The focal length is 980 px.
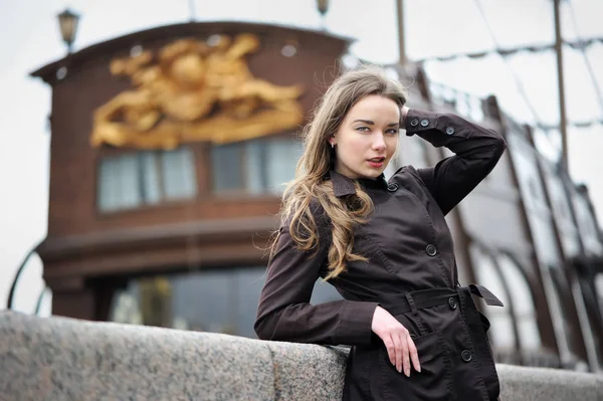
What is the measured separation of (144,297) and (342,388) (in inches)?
679

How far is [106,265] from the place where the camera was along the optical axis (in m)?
19.3

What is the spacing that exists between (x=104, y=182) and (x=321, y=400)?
58.4 ft

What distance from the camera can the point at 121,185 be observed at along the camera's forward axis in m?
19.6

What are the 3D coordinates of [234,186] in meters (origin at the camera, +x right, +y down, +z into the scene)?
(-1.30, -0.27, 19.00)

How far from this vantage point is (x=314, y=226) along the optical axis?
93.3 inches

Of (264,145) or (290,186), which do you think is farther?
(264,145)

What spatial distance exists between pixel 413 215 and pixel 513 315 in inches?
436

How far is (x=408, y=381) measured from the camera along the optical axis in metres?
2.21

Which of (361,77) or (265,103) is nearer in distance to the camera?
(361,77)

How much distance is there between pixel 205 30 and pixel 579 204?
9.07 meters

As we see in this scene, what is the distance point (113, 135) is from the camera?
64.8ft

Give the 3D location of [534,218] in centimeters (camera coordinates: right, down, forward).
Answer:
(361, 28, 1518)

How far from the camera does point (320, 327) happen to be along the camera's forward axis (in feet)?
7.70

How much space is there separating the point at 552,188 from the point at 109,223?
8593 millimetres

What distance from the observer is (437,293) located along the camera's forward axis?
2.28m

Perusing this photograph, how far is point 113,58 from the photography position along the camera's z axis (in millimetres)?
20281

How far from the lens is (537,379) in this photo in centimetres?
373

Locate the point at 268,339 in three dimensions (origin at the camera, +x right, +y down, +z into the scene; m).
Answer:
(-0.08, 0.34, 2.42)

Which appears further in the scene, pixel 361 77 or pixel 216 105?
pixel 216 105

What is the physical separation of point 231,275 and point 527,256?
6.91 metres
